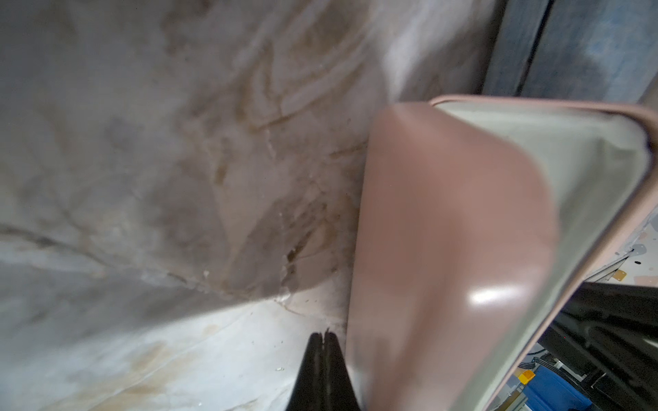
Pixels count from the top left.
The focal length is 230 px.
(1) The spot at pixel <563, 131> — depth? [mm]
Solution: ~70mm
(2) The spot at pixel <132, 331> is how far from the camera? [mm]
Solution: ~80mm
(3) What is the distance between the camera and the spot at pixel <501, 74>? [mm]
Solution: ~80mm
